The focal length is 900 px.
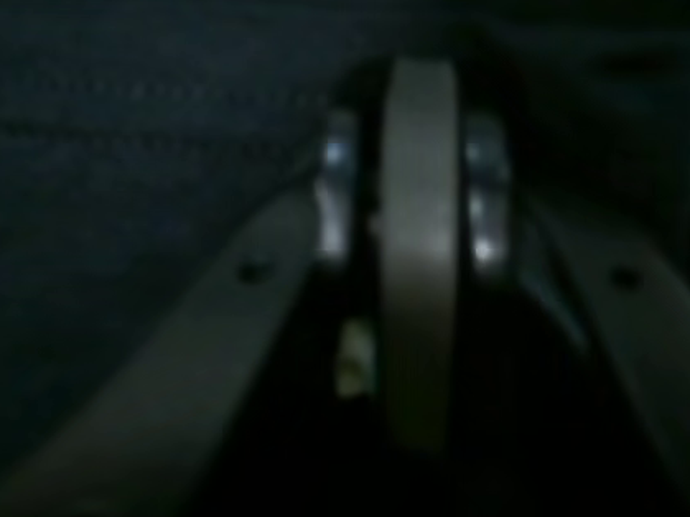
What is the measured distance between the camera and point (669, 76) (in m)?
0.110

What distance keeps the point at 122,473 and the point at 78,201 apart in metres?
0.079

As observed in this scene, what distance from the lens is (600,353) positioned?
0.250 feet

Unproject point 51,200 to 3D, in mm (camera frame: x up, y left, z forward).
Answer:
(9, 42, 137)

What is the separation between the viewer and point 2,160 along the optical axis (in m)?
0.138

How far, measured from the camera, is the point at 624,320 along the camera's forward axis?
0.078 metres

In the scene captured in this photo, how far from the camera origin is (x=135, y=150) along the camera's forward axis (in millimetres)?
132

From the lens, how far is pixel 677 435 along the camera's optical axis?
65 mm

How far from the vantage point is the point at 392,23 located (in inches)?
4.75

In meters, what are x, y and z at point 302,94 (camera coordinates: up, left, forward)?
(0.023, 0.005, 0.125)

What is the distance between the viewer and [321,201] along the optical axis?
0.324 feet

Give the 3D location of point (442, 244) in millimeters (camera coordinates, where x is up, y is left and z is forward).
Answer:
(2, -10, 95)

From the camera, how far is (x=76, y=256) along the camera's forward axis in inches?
5.43
